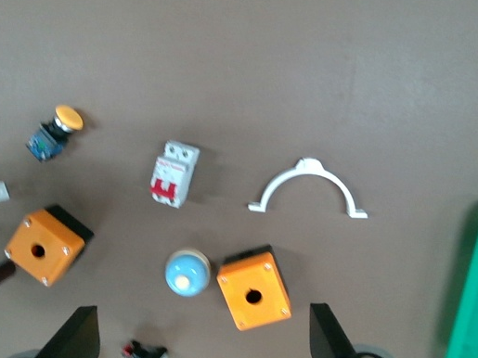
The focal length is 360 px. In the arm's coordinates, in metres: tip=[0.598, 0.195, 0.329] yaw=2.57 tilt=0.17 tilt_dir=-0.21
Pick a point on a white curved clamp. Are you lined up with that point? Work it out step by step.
White curved clamp: at (309, 165)
Where the gripper would land: (256, 181)
Gap right in the image ~ 0.070 m
Gap up in the image ~ 0.024 m
Image right, in the arm's axes = (cos(yaw), sin(yaw)) = (cos(2.57), sin(2.57)) = (-0.841, 0.541)
Image up, in the arm's axes = (-sin(yaw), cos(yaw)) = (-0.541, -0.841)
Move = gap right * image right + gap up * image up = 0.070 * (-0.841, 0.541) + 0.024 * (-0.541, -0.841) = (-0.072, 0.018) m
New position = tip + move = (0.598, 0.195) + (-0.072, 0.018) = (0.526, 0.213) m
Distance to move = sqrt((-0.072)**2 + 0.018**2) = 0.074 m
Lined up (within 0.02 m)? 0.074 >= 0.02, so no
